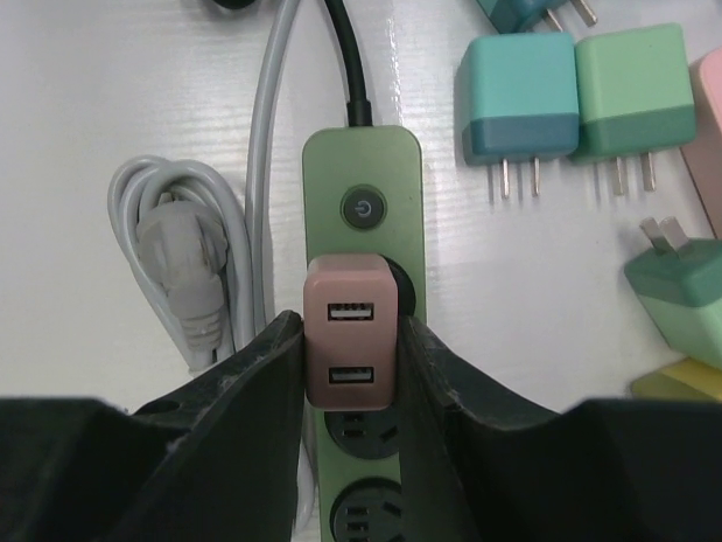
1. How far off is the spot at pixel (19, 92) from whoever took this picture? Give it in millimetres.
About 200 millimetres.
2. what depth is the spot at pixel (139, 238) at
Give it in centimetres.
Maybe 16.8 centimetres.
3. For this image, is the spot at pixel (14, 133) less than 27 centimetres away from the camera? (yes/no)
Yes.
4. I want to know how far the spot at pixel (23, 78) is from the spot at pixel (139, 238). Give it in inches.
Best guess: 4.1 inches.
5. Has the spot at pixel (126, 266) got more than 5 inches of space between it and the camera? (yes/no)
Yes.
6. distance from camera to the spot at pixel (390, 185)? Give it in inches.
That's 6.8 inches.
